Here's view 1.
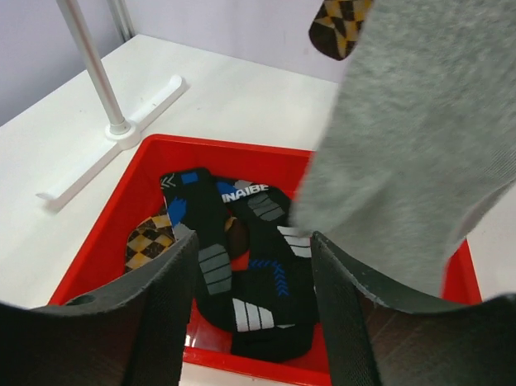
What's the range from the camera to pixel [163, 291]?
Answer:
92 mm
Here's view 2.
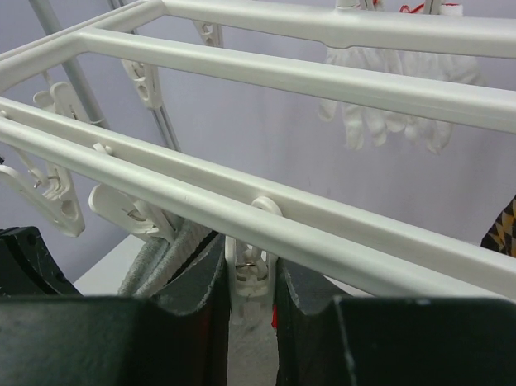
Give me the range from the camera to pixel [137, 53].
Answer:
201 mm
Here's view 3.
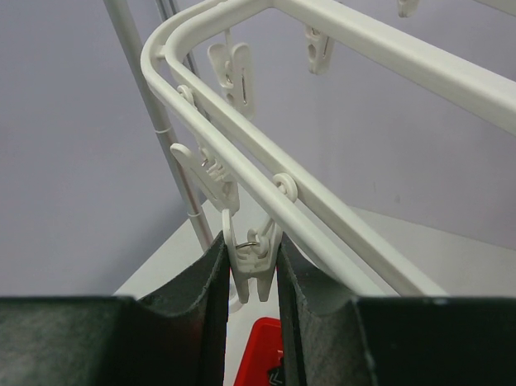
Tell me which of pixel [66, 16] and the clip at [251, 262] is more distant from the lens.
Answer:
Pixel [66, 16]
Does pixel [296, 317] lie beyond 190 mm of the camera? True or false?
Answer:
False
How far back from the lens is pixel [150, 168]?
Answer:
767 mm
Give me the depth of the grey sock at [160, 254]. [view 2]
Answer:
165 mm
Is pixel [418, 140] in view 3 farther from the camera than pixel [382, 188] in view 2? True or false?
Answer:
False
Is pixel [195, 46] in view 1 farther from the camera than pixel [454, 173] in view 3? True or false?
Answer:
True
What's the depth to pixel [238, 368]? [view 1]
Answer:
291 mm
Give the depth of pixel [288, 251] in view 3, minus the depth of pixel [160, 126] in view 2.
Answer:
-824 mm
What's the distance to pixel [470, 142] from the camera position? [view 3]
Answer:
530 mm
